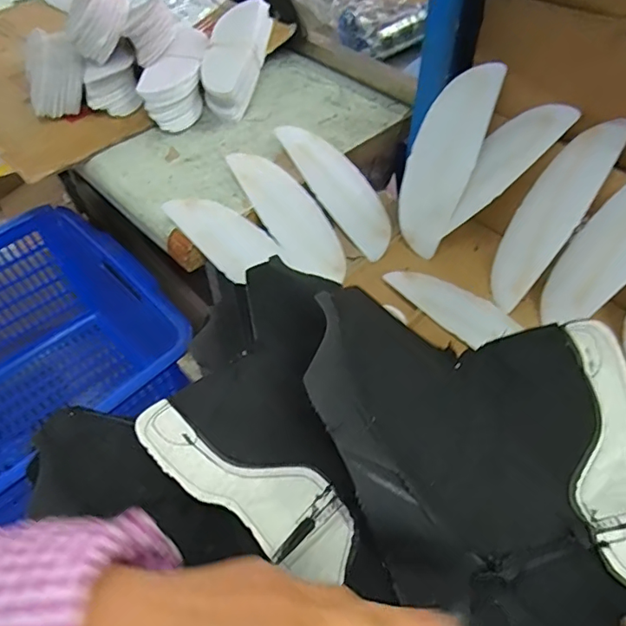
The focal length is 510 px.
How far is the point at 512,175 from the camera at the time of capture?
1.884 feet

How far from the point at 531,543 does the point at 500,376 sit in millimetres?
101

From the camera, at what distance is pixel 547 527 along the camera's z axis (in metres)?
0.293

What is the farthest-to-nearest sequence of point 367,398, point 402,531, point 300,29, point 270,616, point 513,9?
point 300,29, point 513,9, point 367,398, point 402,531, point 270,616

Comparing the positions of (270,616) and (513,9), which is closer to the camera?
(270,616)

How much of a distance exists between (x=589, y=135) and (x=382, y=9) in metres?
0.458

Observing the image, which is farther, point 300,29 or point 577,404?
point 300,29

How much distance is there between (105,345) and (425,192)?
2.233 feet

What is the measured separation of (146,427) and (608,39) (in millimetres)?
541

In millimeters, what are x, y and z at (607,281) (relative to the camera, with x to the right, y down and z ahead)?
(301, -32, 526)

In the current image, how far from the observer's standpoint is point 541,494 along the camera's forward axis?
30.3cm

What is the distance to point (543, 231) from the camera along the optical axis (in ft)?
1.827

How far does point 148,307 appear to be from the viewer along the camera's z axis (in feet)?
3.438

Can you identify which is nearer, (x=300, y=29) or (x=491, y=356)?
(x=491, y=356)

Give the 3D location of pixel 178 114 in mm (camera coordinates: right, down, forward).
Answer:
(-190, -280, 725)

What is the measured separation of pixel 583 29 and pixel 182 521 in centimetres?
57.0

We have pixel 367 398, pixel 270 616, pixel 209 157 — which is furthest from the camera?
pixel 209 157

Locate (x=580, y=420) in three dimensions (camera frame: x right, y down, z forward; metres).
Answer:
(0.170, 0.068, 0.328)

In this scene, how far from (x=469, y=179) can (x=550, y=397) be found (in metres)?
0.343

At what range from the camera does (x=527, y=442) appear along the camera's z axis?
32.0cm

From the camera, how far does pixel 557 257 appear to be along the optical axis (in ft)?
1.847

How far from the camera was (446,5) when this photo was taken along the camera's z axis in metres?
0.512

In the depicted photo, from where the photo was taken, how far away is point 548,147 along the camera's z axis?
551 millimetres
